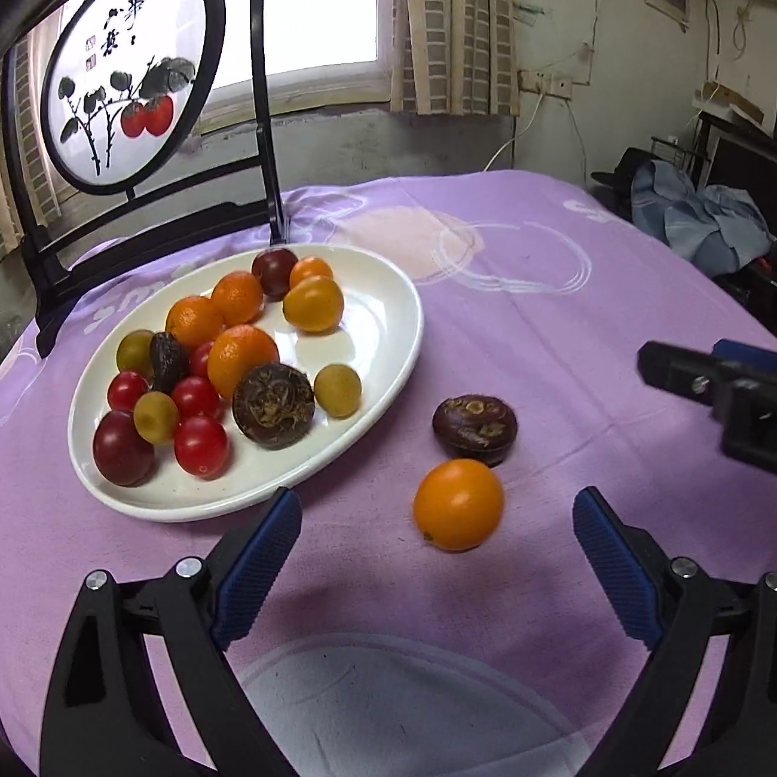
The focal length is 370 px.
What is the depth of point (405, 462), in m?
0.183
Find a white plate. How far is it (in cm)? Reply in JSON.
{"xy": [376, 338], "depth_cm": 23.4}
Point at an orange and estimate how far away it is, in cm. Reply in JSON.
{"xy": [459, 500], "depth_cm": 13.8}
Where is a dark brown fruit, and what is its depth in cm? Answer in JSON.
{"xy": [274, 403], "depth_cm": 16.5}
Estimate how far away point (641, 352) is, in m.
0.130
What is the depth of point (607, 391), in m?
0.215
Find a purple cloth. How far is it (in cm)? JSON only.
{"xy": [499, 657], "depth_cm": 11.8}
